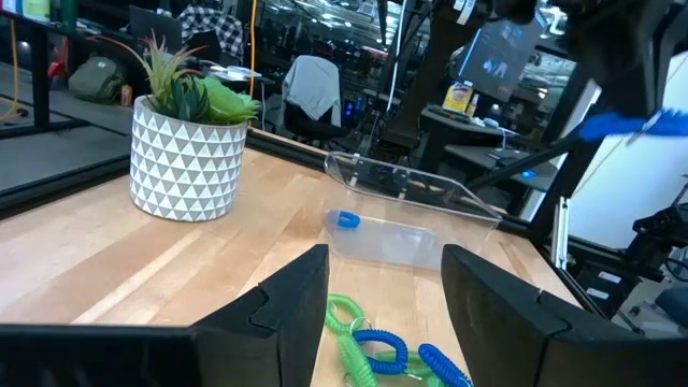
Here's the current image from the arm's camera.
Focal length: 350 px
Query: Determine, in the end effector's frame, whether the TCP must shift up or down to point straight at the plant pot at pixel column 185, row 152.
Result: Down.
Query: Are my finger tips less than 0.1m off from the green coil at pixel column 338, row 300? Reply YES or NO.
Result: NO.
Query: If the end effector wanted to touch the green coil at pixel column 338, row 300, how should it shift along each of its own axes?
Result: Left 0.021m, down 0.174m and forward 0.214m.
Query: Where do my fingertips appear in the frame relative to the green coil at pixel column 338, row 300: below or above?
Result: Above.
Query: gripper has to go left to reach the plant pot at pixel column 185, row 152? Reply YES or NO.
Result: YES.
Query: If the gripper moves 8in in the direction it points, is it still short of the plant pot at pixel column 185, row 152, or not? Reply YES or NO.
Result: YES.
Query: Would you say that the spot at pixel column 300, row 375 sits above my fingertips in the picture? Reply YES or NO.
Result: NO.
